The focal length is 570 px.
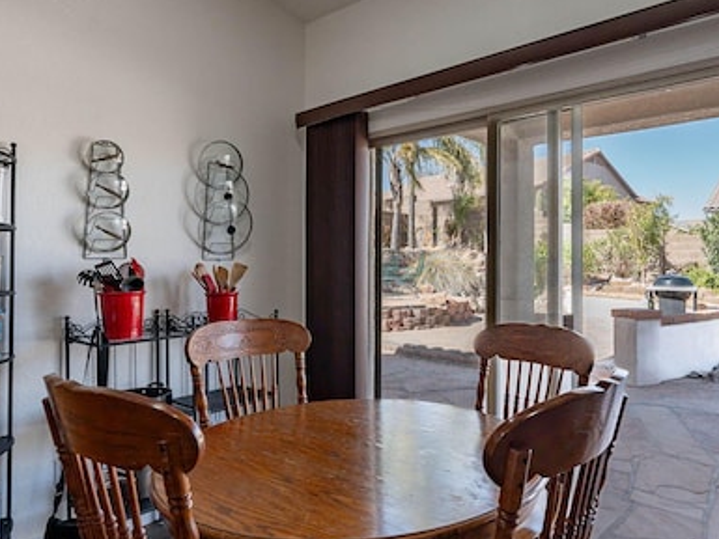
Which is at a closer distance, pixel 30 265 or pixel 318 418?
pixel 318 418

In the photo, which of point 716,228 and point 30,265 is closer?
point 716,228

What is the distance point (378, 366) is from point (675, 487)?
5.53 ft

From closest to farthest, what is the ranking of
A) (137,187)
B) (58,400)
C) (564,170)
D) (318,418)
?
(58,400), (318,418), (564,170), (137,187)

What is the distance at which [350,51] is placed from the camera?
3.35 meters

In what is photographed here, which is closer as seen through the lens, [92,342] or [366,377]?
[92,342]

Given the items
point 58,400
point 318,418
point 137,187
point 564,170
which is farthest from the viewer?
point 137,187

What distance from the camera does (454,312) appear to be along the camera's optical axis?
3.02 m

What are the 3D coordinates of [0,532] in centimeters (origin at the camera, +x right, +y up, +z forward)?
(-138, -102, 240)

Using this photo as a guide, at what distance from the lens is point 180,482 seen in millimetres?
975

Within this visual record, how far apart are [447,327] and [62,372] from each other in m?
1.85

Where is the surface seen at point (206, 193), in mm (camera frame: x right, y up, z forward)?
(-822, 420, 3249)

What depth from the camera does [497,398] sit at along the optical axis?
9.06ft

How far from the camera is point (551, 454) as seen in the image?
3.05 ft

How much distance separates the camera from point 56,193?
275 centimetres

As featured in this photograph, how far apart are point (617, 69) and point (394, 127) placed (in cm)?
129

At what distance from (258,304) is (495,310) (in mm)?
1450

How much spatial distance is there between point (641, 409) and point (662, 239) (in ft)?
2.32

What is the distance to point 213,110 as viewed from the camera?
10.8 feet

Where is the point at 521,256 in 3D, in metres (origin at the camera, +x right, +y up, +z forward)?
(0.77, 0.06, 2.63)

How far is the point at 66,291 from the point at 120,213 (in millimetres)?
439

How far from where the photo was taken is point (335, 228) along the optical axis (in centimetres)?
332

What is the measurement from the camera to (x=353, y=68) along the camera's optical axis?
3.32 m
